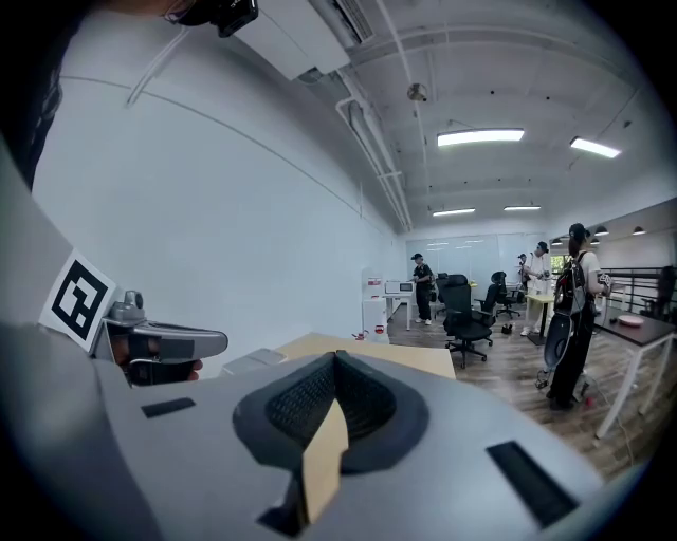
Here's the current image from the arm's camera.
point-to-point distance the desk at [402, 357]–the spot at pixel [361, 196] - 7.6 feet.
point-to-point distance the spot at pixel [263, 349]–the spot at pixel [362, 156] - 10.2 feet.
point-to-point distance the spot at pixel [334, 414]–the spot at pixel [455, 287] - 7.4 feet.
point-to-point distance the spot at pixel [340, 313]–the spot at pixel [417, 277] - 8.4 feet.
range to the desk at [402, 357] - 2.5 feet.
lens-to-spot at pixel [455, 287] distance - 6.4 feet.
